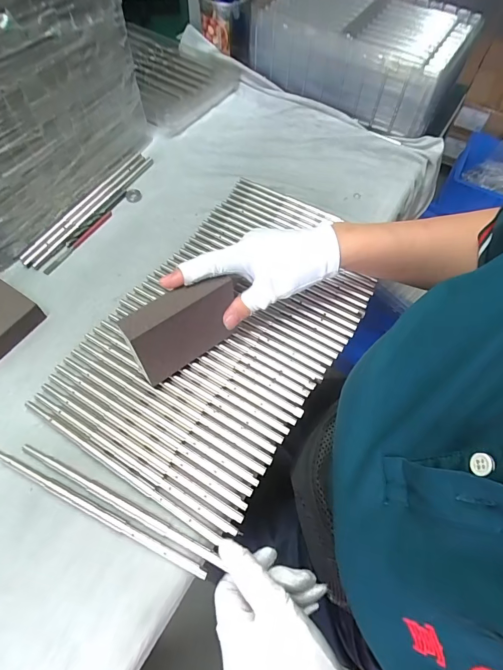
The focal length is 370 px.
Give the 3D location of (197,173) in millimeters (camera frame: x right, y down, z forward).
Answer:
(-72, -216, 496)

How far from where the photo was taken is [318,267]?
32.0cm

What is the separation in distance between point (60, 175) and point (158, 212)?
0.363 feet

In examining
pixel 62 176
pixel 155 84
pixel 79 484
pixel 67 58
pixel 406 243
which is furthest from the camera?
pixel 155 84

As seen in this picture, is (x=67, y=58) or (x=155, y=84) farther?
(x=155, y=84)

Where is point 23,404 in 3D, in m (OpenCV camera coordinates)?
(-0.203, 0.062, 0.332)

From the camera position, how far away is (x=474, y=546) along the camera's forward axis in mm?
166

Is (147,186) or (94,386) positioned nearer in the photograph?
(94,386)

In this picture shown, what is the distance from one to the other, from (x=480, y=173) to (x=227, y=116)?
1083 millimetres

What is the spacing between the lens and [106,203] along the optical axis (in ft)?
1.50

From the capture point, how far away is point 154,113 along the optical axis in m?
0.52

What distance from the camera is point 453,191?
3.993 feet

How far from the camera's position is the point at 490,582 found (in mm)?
156

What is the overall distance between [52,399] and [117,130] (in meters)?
0.34

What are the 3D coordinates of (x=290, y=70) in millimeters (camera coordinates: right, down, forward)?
(56, -378, 531)

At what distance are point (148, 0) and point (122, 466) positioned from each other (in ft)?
2.57

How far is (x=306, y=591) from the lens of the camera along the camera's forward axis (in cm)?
27.5

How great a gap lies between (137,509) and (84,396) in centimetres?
11.2

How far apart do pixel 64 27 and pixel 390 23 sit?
0.40 metres

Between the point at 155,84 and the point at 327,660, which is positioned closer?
the point at 327,660

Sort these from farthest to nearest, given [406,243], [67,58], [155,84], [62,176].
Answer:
[155,84] > [62,176] > [67,58] > [406,243]

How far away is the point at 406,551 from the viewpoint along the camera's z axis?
190 mm

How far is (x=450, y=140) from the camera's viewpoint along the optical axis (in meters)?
1.38
